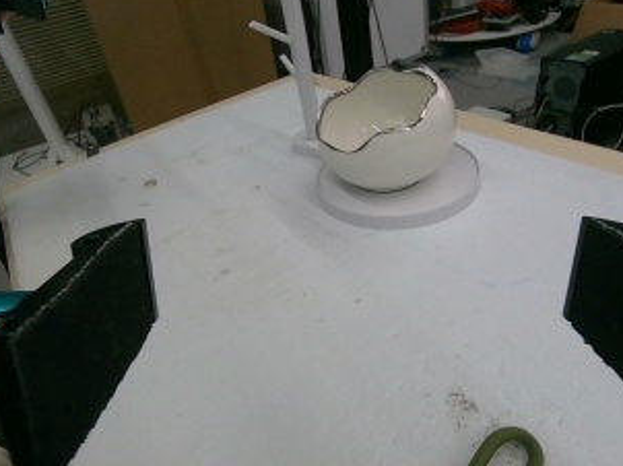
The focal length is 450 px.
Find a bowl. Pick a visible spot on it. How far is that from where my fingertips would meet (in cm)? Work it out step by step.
Where the fingertips would meet: pixel (346, 244), depth ≈ 11.2 cm
Bowl: pixel (376, 108), depth ≈ 46.9 cm
Ahead = object depth − fingertip depth = 46.9 − 11.2 = 35.7 cm
Right of the fingertips ≈ 5.9 cm
Down from the fingertips ≈ -12.1 cm
Straight-line distance = √(ahead² + right² + down²) = √(35.7² + 5.9² + (-12.1)²) = 38.2 cm
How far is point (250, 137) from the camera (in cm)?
63.7
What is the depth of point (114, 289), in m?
0.077
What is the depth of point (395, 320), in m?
0.314
